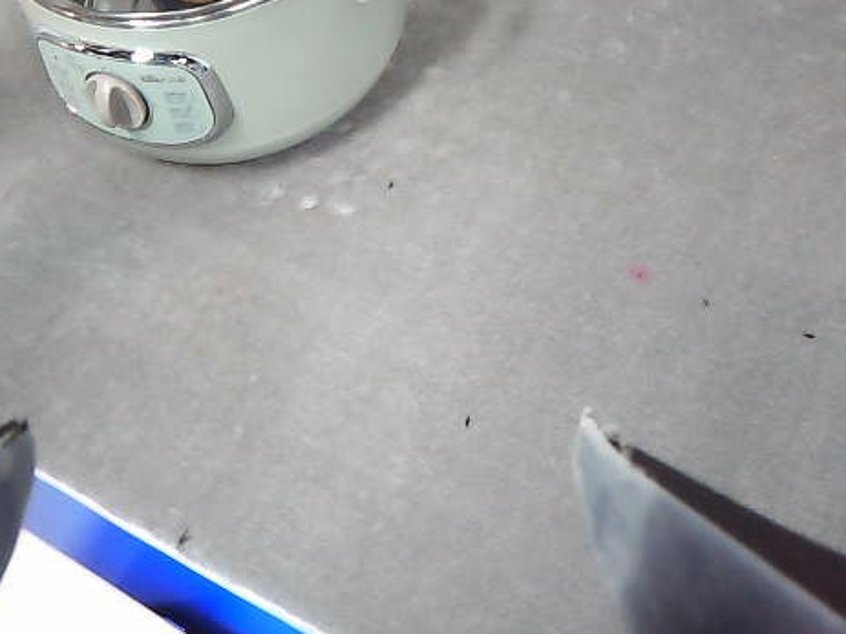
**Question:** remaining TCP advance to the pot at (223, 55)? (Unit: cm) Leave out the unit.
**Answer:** 34.8

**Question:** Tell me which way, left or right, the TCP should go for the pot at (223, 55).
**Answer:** left

